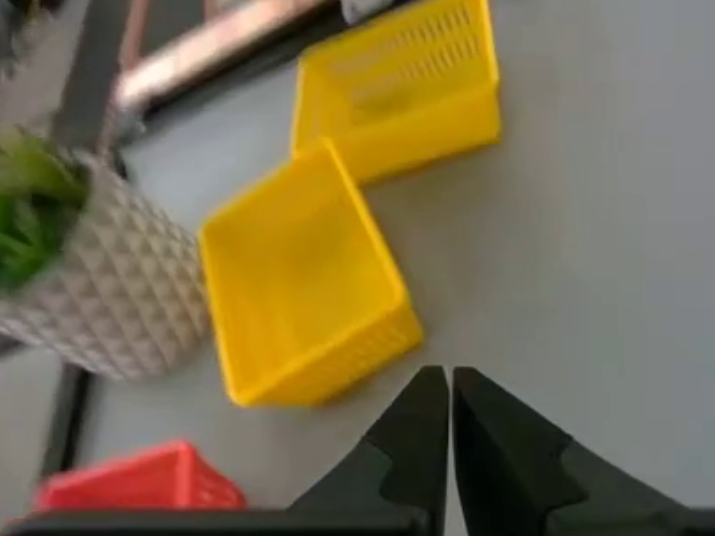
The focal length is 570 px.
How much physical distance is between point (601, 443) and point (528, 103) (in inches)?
9.50

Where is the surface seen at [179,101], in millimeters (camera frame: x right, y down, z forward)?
(-193, -181, 644)

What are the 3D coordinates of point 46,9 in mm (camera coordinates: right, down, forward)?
(-1962, -1638, 3810)

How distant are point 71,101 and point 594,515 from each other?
336.3cm

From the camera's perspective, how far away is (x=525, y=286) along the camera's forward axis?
334mm

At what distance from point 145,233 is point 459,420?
1.177 ft

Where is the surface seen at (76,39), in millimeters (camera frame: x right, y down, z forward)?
(-1552, -1268, 3323)

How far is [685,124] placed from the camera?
333 mm

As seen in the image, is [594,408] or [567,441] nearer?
[567,441]

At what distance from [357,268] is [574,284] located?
146 mm

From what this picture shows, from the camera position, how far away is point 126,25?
3.093m

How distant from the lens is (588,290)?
12.35 inches

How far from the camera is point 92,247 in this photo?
0.368 meters

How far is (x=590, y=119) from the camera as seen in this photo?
0.369 m

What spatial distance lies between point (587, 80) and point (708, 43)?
0.076 meters

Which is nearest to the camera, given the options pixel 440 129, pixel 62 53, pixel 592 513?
pixel 592 513

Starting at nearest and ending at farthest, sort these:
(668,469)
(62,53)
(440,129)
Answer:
(668,469)
(440,129)
(62,53)

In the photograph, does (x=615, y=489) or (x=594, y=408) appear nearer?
(x=615, y=489)

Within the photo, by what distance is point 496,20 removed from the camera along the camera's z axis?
46.2 centimetres

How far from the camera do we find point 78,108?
2877mm

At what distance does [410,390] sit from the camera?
0.299ft

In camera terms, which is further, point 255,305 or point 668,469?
point 255,305

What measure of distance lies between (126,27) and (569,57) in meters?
3.187
